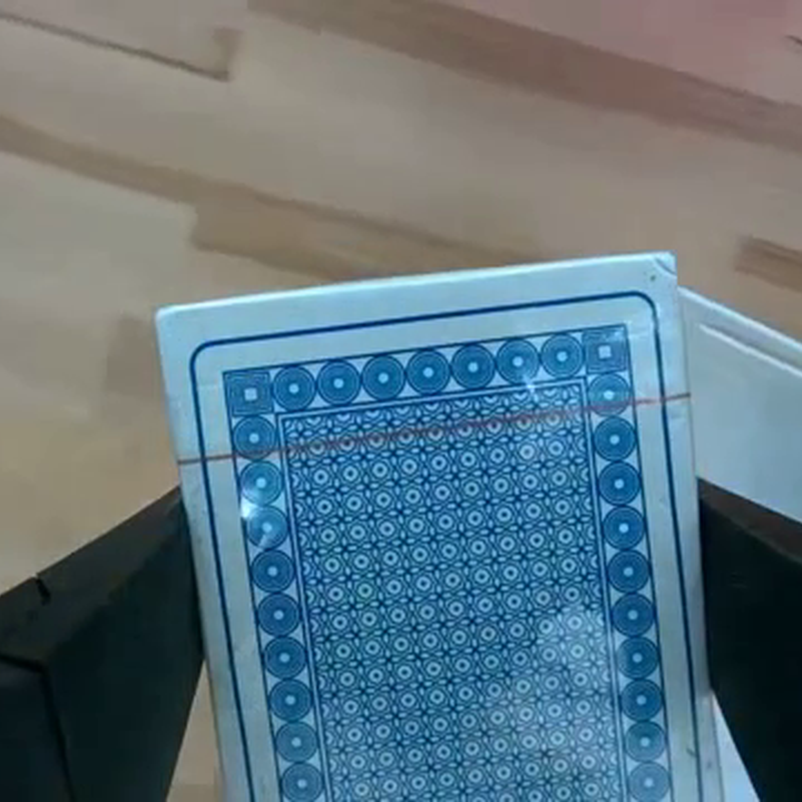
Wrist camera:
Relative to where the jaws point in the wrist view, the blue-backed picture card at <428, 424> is 2.1 cm up.
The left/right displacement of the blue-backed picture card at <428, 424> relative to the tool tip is 0.6 cm to the left.
